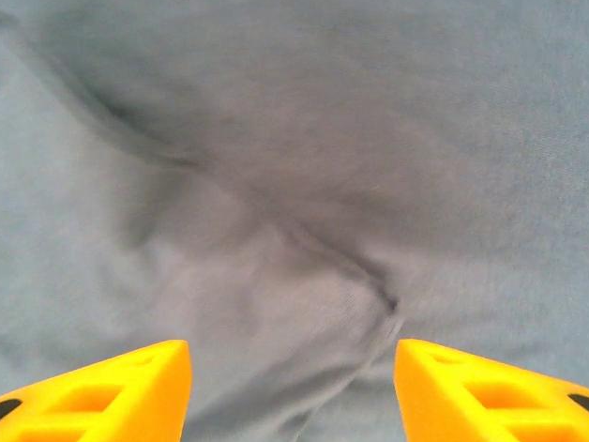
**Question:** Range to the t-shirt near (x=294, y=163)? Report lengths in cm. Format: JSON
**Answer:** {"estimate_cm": 12.6}

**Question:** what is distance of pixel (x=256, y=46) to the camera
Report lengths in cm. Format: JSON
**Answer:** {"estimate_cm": 12.1}

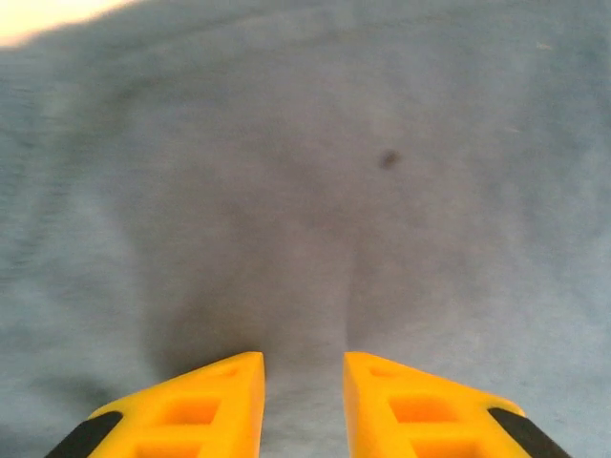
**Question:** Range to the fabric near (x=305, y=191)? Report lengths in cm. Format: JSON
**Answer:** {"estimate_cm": 8.5}

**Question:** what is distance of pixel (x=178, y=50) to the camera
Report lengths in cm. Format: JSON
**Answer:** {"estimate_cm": 7.1}

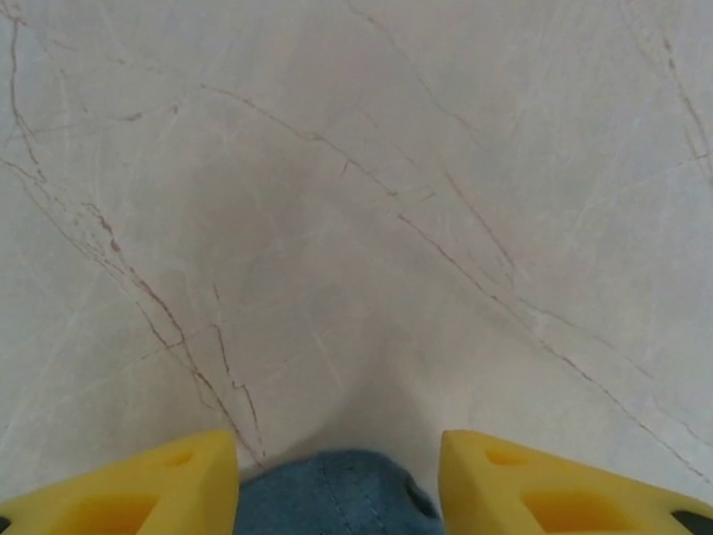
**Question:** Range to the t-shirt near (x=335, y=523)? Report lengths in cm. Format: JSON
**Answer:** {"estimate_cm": 10.0}

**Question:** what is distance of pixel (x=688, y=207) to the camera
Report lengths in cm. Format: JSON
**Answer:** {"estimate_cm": 11.7}

